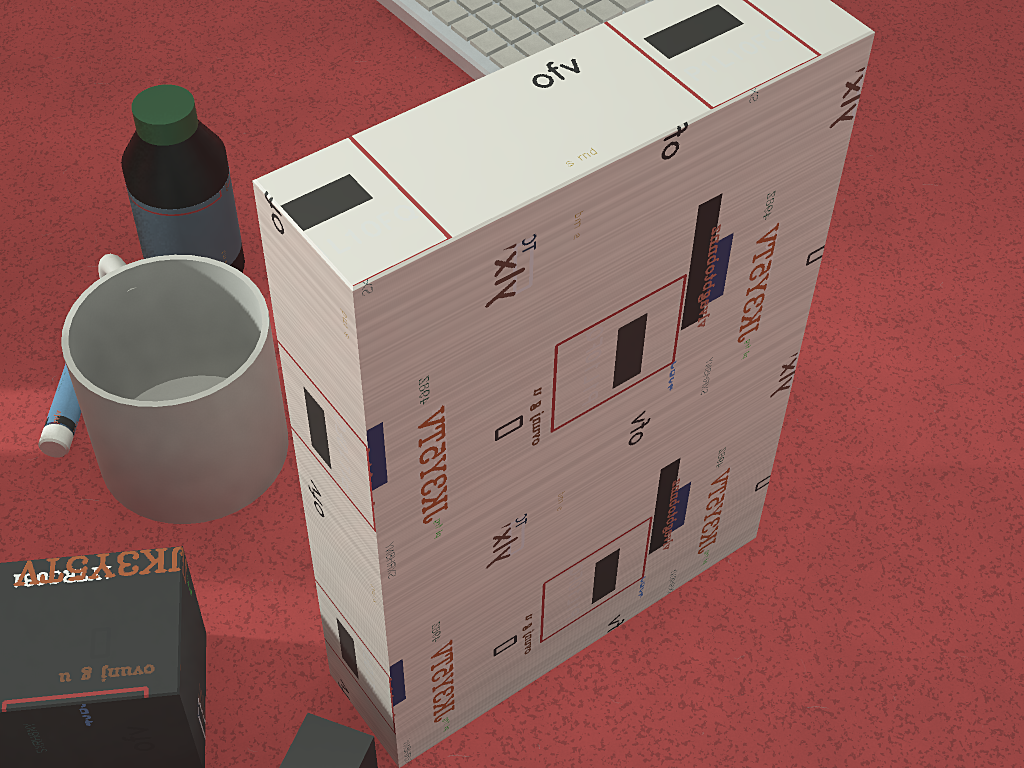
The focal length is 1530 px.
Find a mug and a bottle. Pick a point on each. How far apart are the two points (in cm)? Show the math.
Mug: at (173, 355), depth ≈ 75.1 cm
Bottle: at (180, 181), depth ≈ 74.4 cm
Difference in the image plane ≈ 8.5 cm
Depth difference = 75.1 - 74.4 = 0.7 cm
Total distance = √(difference in the image plane² + depth difference²) = √(8.5² + 0.7²) = 8.5 cm
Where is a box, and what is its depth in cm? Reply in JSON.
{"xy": [551, 340], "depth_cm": 49.2}
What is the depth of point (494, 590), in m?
0.58
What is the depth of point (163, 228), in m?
0.76
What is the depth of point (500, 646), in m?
0.62
